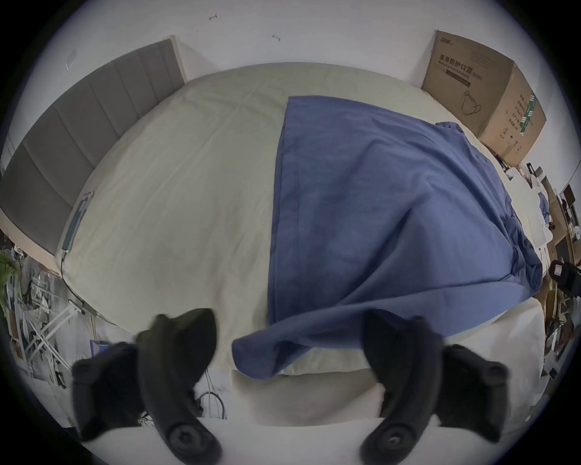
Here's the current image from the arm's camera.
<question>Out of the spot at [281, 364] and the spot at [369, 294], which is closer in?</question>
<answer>The spot at [281, 364]</answer>
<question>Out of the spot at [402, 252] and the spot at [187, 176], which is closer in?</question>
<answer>The spot at [402, 252]</answer>
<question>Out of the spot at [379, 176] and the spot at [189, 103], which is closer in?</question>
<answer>The spot at [379, 176]</answer>
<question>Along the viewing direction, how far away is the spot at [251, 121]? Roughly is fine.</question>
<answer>27cm</answer>
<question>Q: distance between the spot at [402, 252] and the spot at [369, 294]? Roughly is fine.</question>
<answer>5cm</answer>
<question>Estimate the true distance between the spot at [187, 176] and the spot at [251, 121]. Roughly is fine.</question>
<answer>16cm</answer>
